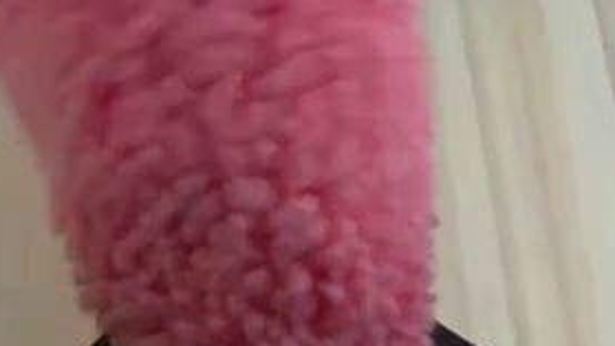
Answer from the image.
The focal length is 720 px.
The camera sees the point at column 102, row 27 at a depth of 2.5 inches.
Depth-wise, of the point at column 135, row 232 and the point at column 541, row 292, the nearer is the point at column 135, row 232.
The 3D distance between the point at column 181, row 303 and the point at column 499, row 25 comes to 7.9 inches.
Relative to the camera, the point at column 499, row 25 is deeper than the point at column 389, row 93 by 6.8 inches.
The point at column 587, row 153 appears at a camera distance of 9.8 inches.
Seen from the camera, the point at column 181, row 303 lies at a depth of 2.6 inches.
